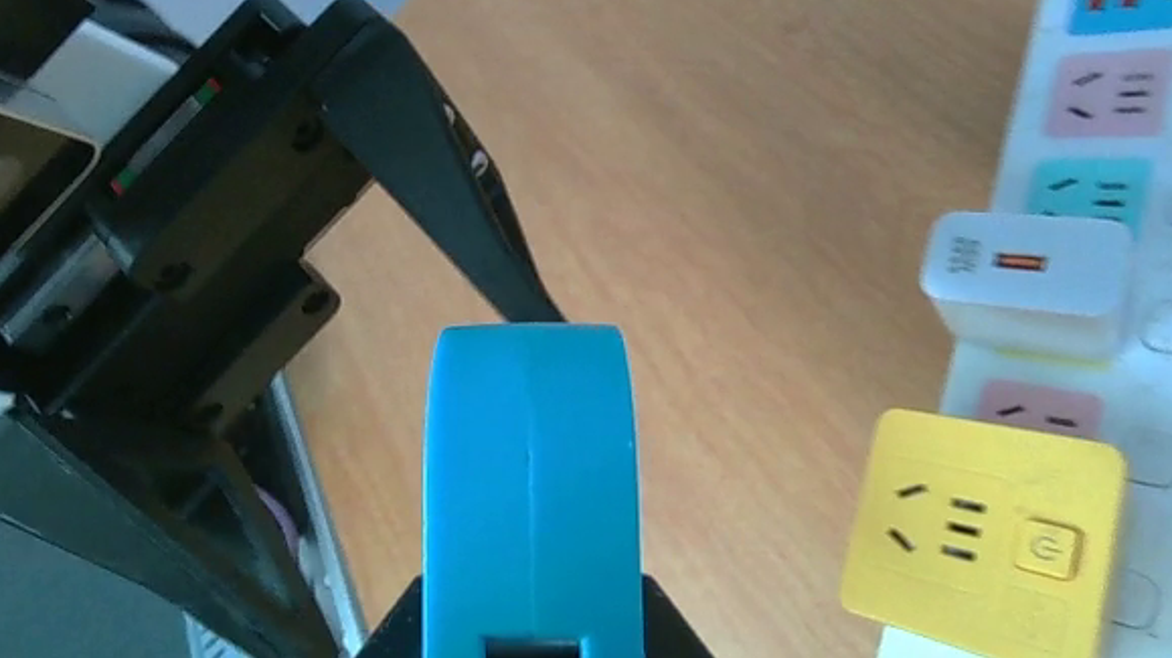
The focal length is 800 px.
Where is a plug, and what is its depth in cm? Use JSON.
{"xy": [986, 525], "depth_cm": 20.2}
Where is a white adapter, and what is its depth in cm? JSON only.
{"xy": [1017, 282], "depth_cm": 22.5}
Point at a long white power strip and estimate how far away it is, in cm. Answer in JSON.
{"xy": [1094, 140], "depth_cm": 27.1}
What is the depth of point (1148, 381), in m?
0.240
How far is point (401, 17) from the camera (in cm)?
62.1
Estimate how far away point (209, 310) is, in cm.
18.6
